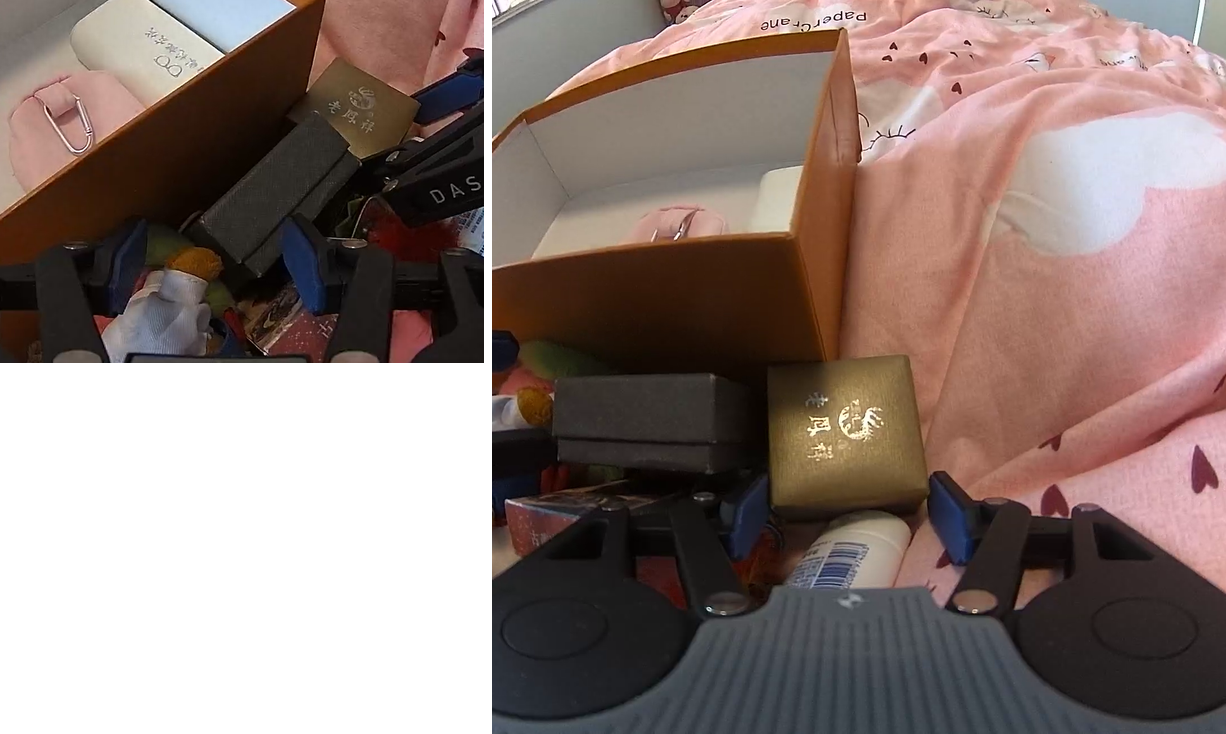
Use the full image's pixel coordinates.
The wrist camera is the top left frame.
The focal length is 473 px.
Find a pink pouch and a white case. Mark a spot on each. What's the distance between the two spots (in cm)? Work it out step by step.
Pink pouch: pixel (64, 128), depth ~ 25.6 cm
White case: pixel (146, 55), depth ~ 29.7 cm
Gap in the image plane ~ 6.1 cm
Depth gap = 29.7 - 25.6 = 4.1 cm
Straight-line distance = sqrt(gap in the image plane**2 + depth gap**2) = sqrt(6.1**2 + 4.1**2) = 7.3 cm
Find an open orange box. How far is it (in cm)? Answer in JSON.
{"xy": [152, 147], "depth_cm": 16.9}
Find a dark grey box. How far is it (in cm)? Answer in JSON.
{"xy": [273, 197], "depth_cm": 18.7}
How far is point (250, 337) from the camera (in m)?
0.172
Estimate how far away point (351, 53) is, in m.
0.297
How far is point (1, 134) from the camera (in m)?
0.298
